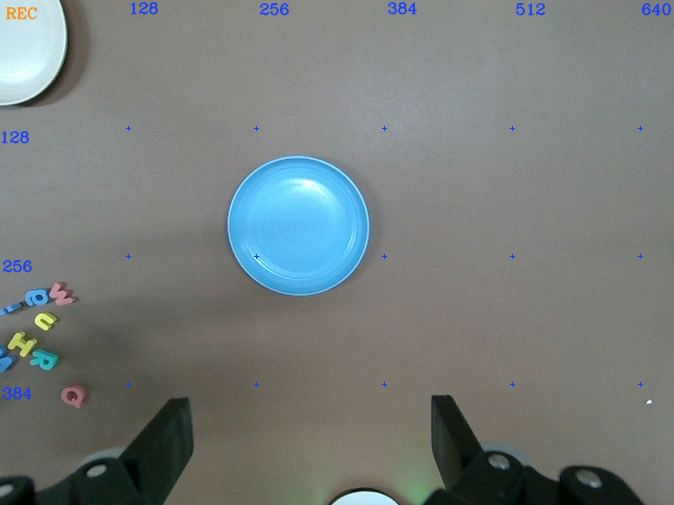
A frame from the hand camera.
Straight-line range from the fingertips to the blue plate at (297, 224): 17.3 in.
